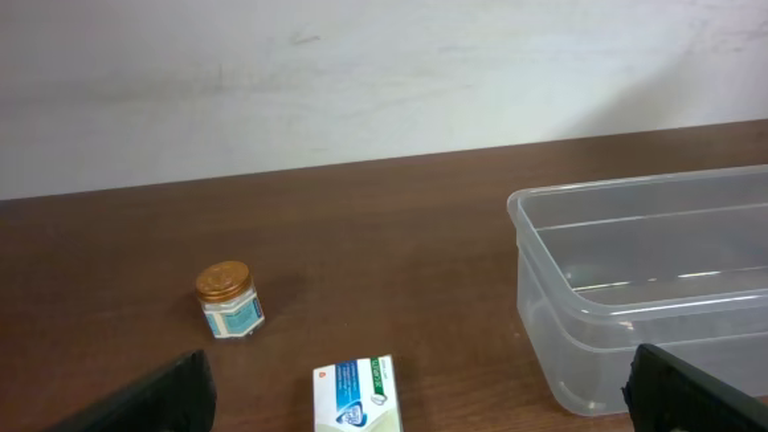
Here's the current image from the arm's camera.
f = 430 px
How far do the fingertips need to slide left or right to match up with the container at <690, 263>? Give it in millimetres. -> 215 mm right
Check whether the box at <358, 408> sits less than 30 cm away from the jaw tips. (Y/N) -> Y
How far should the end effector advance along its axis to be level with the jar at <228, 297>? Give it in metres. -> 0.188 m
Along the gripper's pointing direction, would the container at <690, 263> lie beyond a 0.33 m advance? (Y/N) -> N
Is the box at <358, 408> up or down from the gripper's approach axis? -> down
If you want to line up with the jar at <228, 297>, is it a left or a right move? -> left
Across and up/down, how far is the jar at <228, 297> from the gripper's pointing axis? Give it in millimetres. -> 146 mm left; 120 mm down
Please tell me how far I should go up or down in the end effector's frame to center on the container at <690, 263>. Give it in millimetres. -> 113 mm down
